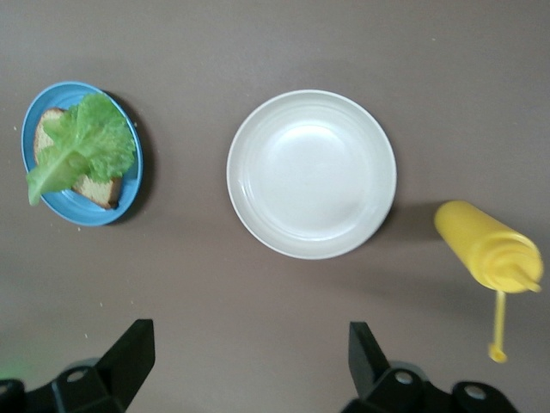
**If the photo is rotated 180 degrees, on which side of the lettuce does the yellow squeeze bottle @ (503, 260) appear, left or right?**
left

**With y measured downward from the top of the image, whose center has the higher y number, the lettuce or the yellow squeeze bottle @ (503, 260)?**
the yellow squeeze bottle

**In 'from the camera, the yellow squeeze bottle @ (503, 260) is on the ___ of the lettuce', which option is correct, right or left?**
right

